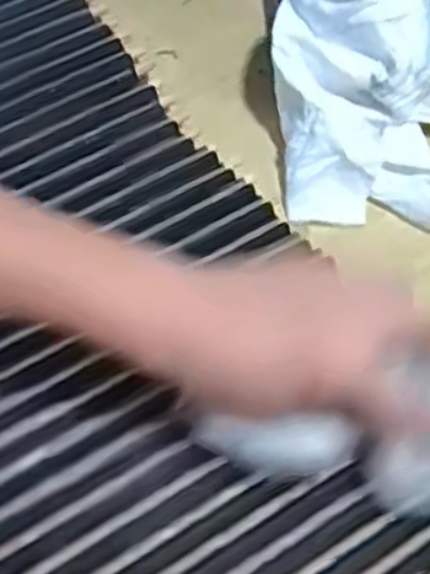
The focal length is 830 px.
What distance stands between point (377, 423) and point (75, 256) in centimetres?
16.1

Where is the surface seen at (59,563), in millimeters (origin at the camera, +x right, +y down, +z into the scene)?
(-75, 132, 400)

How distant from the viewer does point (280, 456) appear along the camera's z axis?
41.1cm

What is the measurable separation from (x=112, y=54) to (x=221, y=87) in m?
0.100

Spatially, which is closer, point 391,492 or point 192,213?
point 391,492

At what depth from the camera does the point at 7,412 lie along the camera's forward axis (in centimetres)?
43.1

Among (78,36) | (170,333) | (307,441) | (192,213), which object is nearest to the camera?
(170,333)

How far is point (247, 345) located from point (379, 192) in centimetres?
23.2

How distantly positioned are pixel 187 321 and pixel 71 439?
104 mm

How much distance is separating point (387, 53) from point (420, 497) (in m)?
0.283

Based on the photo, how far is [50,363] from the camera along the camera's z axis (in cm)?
44.4

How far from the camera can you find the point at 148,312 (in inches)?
14.47

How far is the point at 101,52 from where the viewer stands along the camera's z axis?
1.830 feet

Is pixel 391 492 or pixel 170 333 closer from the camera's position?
pixel 170 333

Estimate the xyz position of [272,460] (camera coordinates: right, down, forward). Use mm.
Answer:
(27, 83, 412)

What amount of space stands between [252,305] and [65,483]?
134mm

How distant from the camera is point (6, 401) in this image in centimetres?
43.3

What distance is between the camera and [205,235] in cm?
49.5

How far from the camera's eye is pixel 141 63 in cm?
57.2

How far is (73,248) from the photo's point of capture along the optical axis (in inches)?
14.06

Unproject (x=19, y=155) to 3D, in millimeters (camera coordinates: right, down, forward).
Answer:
(-123, -82, 509)

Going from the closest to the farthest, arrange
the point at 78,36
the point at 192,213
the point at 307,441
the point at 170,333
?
the point at 170,333 → the point at 307,441 → the point at 192,213 → the point at 78,36

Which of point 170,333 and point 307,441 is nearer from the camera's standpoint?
point 170,333
